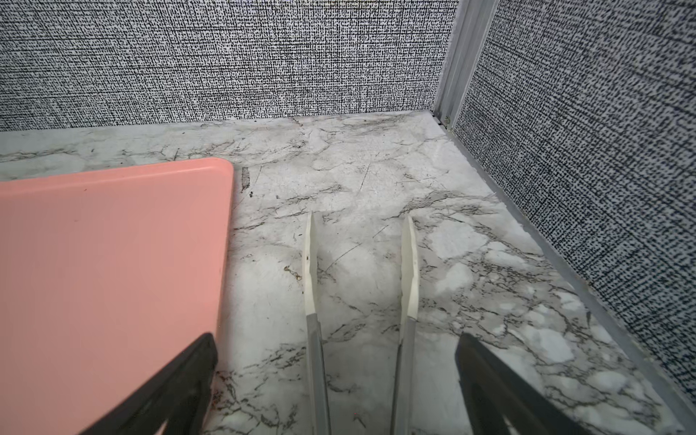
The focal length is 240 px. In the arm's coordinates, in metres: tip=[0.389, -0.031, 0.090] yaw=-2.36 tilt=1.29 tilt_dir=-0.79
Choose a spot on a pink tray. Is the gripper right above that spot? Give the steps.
Pink tray: pixel (114, 239)
Spot straight below the gripper: (335, 400)
Gap right in the picture ≈ -0.204 m
Gap up in the picture ≈ 0.114 m
Picture right, in the arm's axes = (cos(yaw), sin(yaw)) = (cos(-2.36), sin(-2.36)) = (-0.710, -0.704)
Picture up, in the arm's axes = (-sin(yaw), cos(yaw)) = (0.704, -0.710)
Move = gap right × picture right + gap up × picture up = -0.204 × (-0.710, -0.704) + 0.114 × (0.704, -0.710) = (0.225, 0.063) m
Goal = tip + move = (0.389, -0.031) + (0.225, 0.063) = (0.614, 0.032) m
Length of the move = √(0.225² + 0.063²) = 0.234 m
Lined up (within 0.02 m)? 0.234 ≥ 0.02, so no
